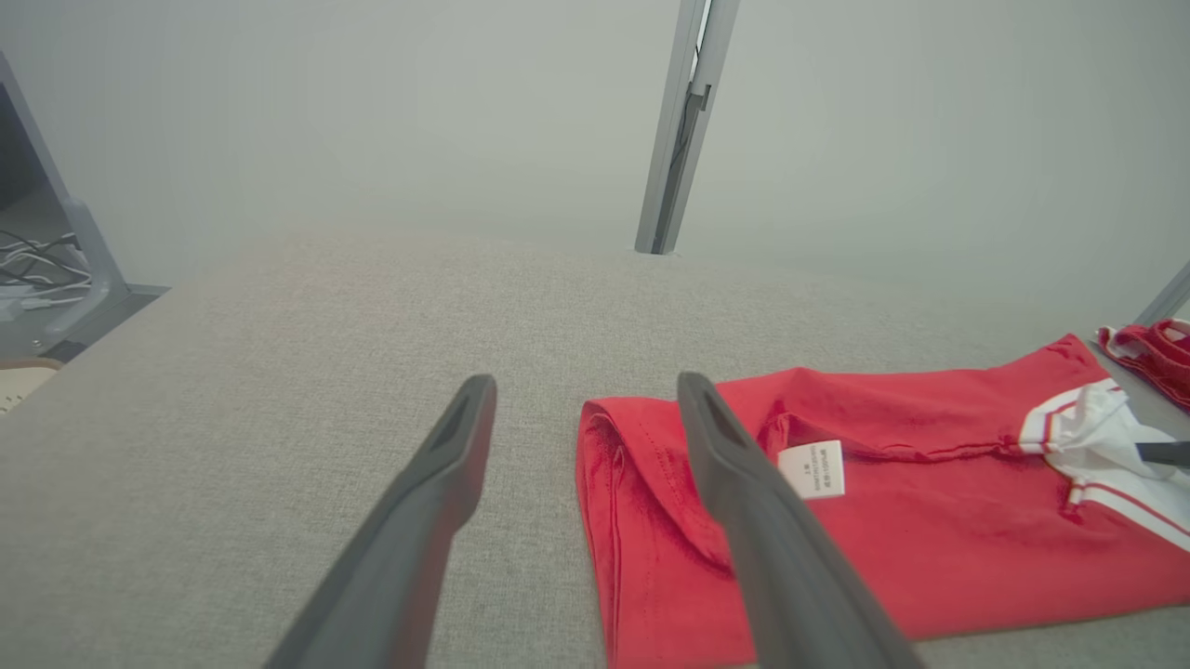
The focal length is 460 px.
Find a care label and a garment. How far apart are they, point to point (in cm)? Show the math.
Care label: at (812, 461), depth ≈ 21.0 cm
Garment: at (985, 544), depth ≈ 21.9 cm
Difference across the image ≈ 10.6 cm
Depth difference = 21.9 - 21.0 = 0.9 cm
Total distance = √(difference across the image² + depth difference²) = √(10.6² + 0.9²) = 10.6 cm
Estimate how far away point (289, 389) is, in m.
0.260
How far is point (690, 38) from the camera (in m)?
0.598
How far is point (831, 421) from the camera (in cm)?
26.6
